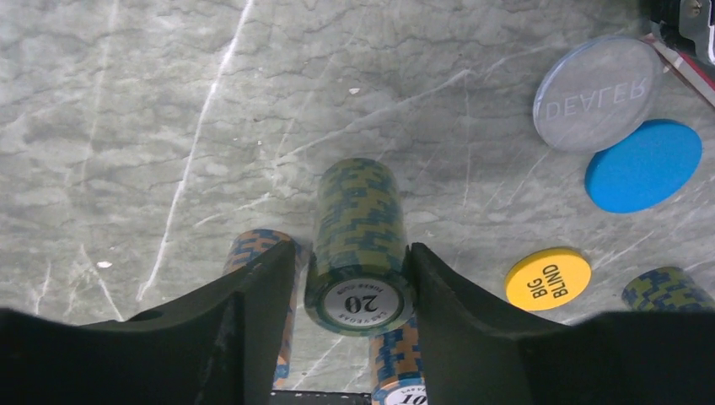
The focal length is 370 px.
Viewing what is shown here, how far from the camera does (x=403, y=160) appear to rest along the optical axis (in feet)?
0.563

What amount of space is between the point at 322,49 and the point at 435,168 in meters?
0.074

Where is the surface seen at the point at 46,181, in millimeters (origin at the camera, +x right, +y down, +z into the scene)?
(-150, -9, 171)

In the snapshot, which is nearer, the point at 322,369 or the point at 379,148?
the point at 379,148

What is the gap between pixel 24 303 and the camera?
221mm

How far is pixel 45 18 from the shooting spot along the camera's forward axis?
131mm

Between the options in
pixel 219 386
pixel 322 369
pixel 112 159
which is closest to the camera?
pixel 219 386

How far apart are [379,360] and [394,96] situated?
0.124 m

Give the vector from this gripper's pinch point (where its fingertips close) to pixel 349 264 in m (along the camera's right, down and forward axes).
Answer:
(0.001, 0.002, -0.030)

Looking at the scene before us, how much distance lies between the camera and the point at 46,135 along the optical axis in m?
0.157

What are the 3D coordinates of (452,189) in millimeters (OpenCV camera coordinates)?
(44, -6, 183)

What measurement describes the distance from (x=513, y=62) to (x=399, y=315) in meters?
0.108

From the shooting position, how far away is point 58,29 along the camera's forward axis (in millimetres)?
133

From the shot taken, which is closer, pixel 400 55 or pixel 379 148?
pixel 400 55

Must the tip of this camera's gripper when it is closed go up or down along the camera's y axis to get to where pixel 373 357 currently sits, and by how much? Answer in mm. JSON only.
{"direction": "down", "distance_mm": 60}

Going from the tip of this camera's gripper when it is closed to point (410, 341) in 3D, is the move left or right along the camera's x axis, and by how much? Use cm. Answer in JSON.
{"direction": "right", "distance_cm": 2.8}

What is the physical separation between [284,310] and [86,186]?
0.123 metres

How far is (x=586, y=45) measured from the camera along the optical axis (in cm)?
14.2

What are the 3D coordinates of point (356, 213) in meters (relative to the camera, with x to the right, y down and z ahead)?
(-0.003, 0.005, 0.139)

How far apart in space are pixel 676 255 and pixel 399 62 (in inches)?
8.17

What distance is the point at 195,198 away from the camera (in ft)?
0.590

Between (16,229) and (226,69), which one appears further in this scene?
(16,229)

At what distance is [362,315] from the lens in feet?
0.426

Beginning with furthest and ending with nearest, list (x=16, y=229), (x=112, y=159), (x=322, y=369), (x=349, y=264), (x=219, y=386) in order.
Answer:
(x=322, y=369), (x=16, y=229), (x=112, y=159), (x=349, y=264), (x=219, y=386)

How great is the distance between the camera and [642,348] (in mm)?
32

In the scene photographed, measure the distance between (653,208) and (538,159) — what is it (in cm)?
8.0

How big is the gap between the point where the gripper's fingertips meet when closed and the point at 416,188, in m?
0.051
